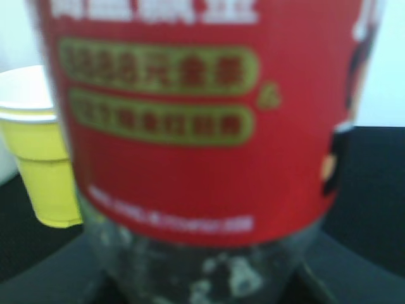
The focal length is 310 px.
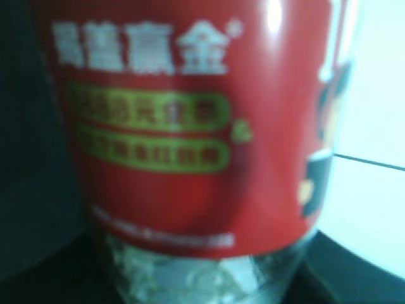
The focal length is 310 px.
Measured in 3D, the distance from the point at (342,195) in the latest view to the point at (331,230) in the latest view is 0.054 m.
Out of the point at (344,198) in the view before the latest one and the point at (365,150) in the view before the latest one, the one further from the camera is the point at (365,150) in the view before the latest one.
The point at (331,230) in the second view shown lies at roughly 0.434 m from the camera.
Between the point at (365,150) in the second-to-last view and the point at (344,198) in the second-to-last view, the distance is 0.097 m.
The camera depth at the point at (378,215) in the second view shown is 0.398 m.
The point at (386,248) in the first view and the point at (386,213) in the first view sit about 0.040 m from each other.
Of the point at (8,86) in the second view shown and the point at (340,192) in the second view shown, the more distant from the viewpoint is the point at (340,192) in the second view shown.
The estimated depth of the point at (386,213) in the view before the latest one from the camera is 0.247 m.
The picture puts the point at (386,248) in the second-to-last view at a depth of 0.215 m.
